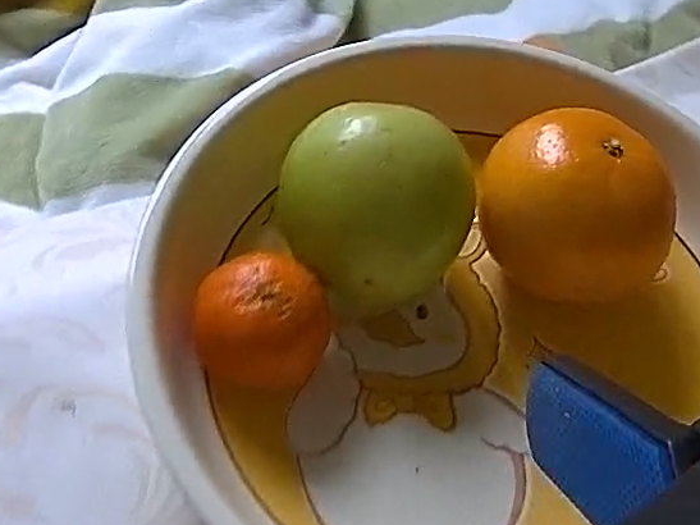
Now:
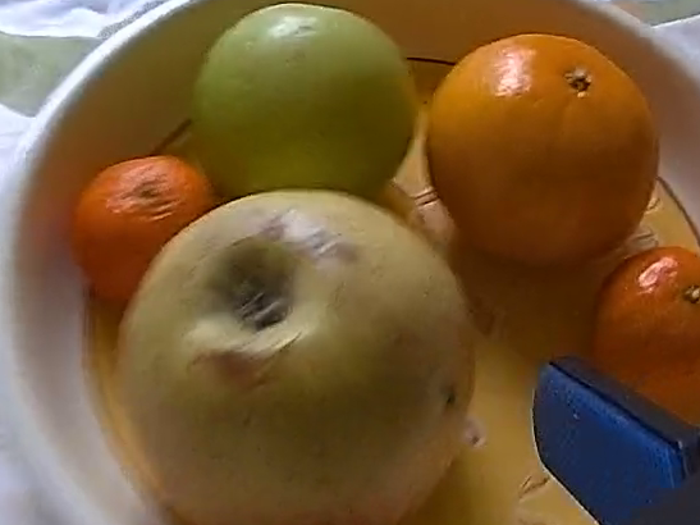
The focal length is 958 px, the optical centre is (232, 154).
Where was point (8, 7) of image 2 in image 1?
out of view
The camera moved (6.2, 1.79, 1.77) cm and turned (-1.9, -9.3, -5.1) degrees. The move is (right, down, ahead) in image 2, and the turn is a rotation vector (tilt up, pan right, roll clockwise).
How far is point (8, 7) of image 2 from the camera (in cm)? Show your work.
In image 1: out of view, so can't triangulate
Depth by eye ≈ 57.3 cm
